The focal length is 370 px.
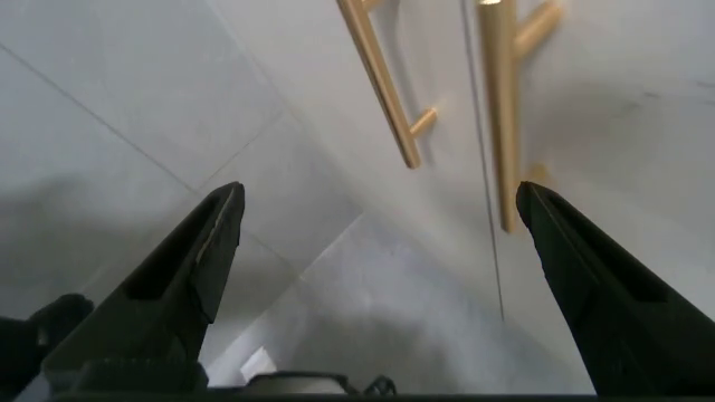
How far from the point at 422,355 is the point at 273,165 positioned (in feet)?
1.54

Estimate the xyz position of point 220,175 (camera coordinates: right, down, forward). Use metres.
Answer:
(-0.227, -0.041, 0.604)

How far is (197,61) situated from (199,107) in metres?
0.06

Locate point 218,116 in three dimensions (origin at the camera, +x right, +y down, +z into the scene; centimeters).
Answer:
(-20.9, -12.6, 54.7)

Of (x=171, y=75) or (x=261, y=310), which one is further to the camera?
(x=261, y=310)

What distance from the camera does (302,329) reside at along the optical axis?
0.86 m

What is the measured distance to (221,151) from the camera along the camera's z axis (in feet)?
1.91

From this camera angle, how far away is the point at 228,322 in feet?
2.70

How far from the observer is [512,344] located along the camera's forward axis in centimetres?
67.3

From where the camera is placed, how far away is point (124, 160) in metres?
0.51

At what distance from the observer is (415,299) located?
787 mm

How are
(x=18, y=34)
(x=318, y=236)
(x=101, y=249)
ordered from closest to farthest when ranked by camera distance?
(x=18, y=34) → (x=101, y=249) → (x=318, y=236)

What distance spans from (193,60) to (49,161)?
0.720 ft

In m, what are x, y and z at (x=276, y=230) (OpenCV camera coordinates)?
(-0.167, 0.061, 0.749)

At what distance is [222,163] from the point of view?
1.954 feet

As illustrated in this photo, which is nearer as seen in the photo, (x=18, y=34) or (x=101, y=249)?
(x=18, y=34)

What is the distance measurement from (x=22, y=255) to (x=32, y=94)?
237 mm

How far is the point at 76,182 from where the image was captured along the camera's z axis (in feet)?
1.60

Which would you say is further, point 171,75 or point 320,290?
point 320,290

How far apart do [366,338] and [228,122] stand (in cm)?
52.2

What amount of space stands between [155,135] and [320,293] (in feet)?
1.71

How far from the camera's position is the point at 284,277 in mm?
840

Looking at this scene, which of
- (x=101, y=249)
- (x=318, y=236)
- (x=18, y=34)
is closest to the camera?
(x=18, y=34)
